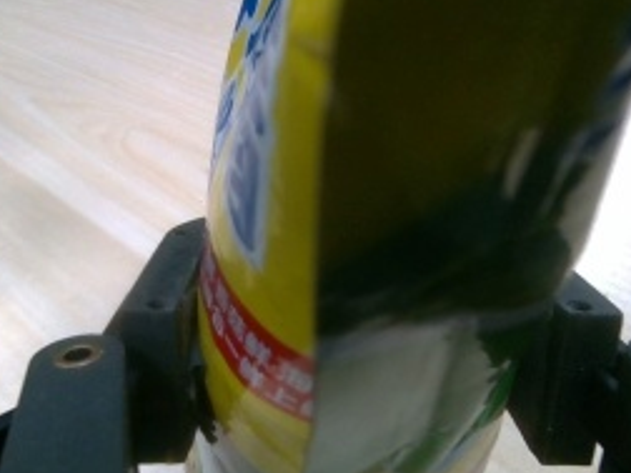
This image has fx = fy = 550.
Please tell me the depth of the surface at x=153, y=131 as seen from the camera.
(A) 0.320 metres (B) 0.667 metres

A

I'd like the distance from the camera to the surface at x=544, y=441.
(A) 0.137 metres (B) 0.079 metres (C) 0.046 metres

B

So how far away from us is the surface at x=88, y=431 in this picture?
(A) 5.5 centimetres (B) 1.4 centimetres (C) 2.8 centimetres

A

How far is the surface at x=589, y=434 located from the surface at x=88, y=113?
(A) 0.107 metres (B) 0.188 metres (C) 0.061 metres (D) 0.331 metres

D

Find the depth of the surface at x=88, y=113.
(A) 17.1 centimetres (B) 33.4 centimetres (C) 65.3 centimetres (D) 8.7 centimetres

B

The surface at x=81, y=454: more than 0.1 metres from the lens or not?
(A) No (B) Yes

A

